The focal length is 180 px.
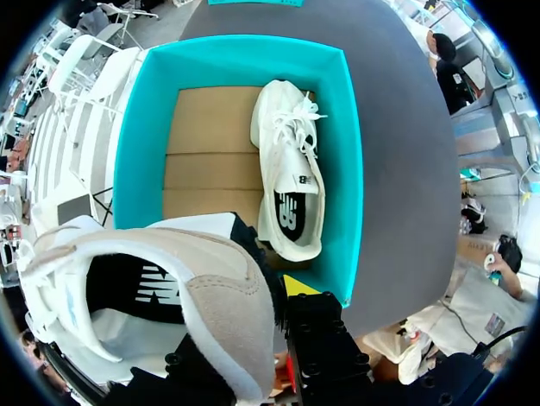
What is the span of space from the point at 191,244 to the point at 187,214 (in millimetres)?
251

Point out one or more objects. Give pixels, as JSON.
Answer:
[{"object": "white sneaker", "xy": [166, 289]}]

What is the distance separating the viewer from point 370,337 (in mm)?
997

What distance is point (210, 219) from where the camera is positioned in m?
0.119

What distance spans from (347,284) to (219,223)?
0.582 ft

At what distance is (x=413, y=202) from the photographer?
1.194ft

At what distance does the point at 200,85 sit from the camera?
0.291 meters

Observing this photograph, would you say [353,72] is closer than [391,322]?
Yes

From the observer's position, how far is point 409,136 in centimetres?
36.1

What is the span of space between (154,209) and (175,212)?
0.132ft

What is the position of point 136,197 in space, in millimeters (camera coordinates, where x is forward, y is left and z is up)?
(206, 186, 9)

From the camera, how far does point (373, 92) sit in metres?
0.347

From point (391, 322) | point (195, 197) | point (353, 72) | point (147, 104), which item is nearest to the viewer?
point (147, 104)

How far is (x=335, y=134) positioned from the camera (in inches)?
9.62

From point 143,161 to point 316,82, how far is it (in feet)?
1.089

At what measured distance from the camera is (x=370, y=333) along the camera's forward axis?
363 mm

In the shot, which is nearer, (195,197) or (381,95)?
(195,197)

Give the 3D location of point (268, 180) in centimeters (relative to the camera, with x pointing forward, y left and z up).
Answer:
(22.1, 0.2, 2.7)
